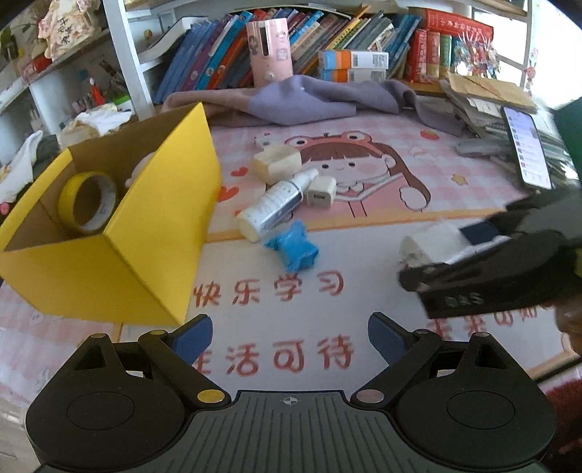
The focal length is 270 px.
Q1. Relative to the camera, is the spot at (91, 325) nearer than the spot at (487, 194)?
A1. Yes

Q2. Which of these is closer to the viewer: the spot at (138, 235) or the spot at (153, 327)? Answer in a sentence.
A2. That's the spot at (138, 235).

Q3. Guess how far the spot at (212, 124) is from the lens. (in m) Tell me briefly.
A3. Maybe 0.482 m.

